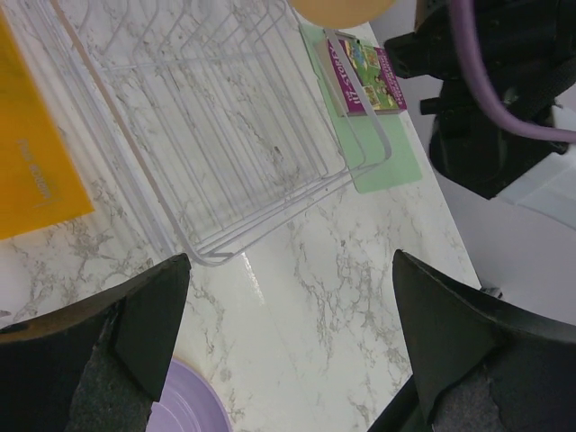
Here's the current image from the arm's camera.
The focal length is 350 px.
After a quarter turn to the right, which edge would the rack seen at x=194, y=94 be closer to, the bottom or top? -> Top
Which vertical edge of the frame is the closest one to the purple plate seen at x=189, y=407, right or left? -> Left
